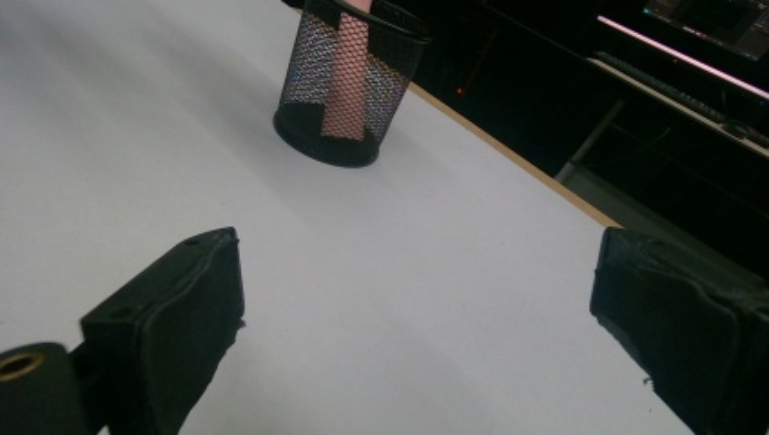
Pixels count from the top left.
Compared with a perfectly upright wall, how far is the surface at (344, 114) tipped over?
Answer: ~0°
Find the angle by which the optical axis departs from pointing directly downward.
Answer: ~57°
